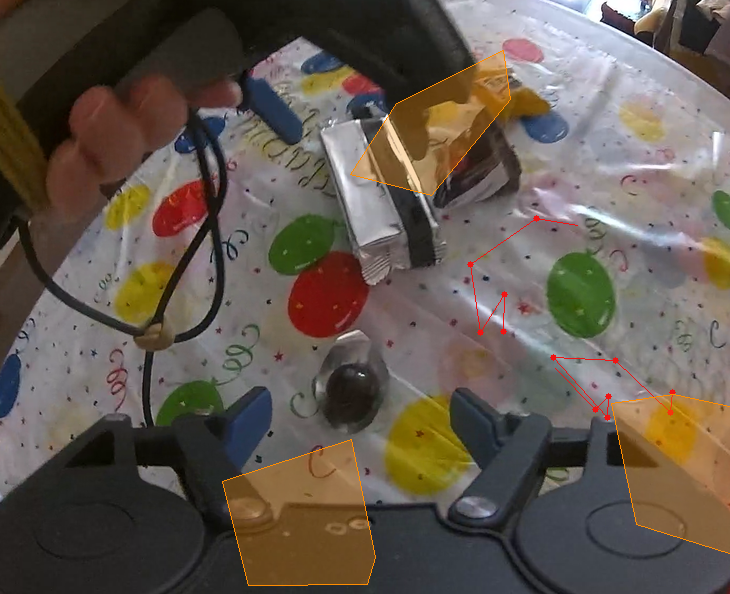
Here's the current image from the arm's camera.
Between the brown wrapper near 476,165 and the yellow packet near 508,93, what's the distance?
9.2 cm.
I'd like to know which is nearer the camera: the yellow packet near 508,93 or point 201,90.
Point 201,90.
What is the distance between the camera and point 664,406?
16.7 cm.
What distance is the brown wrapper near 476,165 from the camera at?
20.1 cm.
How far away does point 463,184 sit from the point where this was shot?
20.4 cm.
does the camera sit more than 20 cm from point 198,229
Yep.
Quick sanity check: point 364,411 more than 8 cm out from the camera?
Yep.
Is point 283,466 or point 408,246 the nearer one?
Point 283,466.
